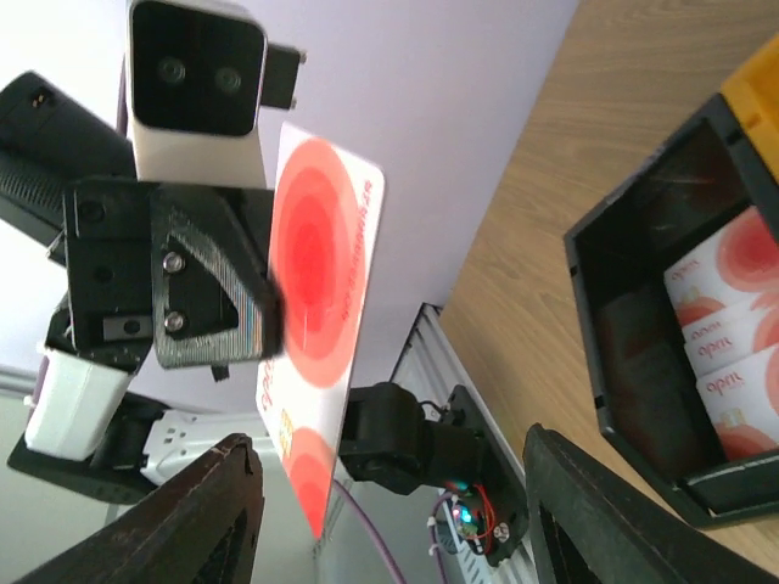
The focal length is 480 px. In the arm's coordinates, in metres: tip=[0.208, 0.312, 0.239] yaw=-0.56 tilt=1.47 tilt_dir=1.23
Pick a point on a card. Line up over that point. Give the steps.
Card: at (329, 197)
Where the gripper would land: right of the picture
Offset right in the picture ≈ 0.031 m (as if seen from straight overhead; perspective puts the point's pixel left of the landing spot)
Offset up in the picture ≈ 0.033 m
Picture right, in the arm's axes = (cos(yaw), sin(yaw)) = (cos(-0.56), sin(-0.56)) = (0.847, -0.531)
Picture up, in the arm's axes = (-sin(yaw), cos(yaw)) = (0.531, 0.847)
Move = offset right * picture right + offset up * picture up = 0.031 * (0.847, -0.531) + 0.033 * (0.531, 0.847) = (0.044, 0.011) m
Target = tip + move = (0.208, 0.312) + (0.044, 0.011) = (0.252, 0.323) m
Distance to move = sqrt(0.044^2 + 0.011^2) = 0.045 m
Lined up to begin with (within 0.02 m)? 0.045 >= 0.02, so no
